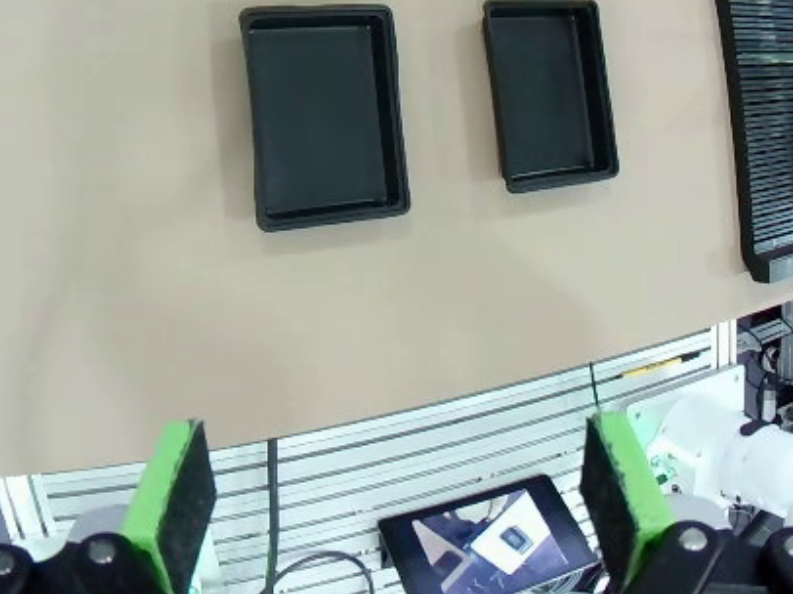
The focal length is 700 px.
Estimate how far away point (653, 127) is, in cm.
76.1
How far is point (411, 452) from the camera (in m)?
0.828
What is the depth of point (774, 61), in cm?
80.9
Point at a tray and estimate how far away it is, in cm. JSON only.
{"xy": [329, 149], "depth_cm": 62.9}
